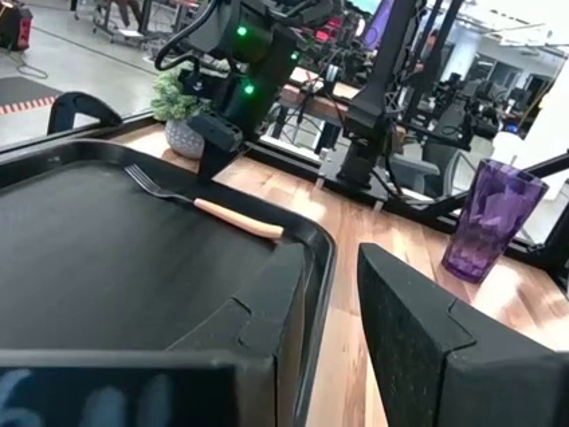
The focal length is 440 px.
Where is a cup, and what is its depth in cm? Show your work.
Position in the image: (505, 192)
Edges: (465, 280), (516, 169)
Apparent size = sqrt((516 - 465)^2 + (280 - 169)^2) = 122 px
Actual size: about 16.5 cm
Distance = focal length * actual size / apparent size = 440 * 16.5 / 122 = 59.5 cm
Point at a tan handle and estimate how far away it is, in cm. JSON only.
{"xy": [270, 231], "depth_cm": 50.3}
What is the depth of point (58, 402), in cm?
3.6
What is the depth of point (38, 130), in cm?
270.5
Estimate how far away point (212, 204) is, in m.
0.520
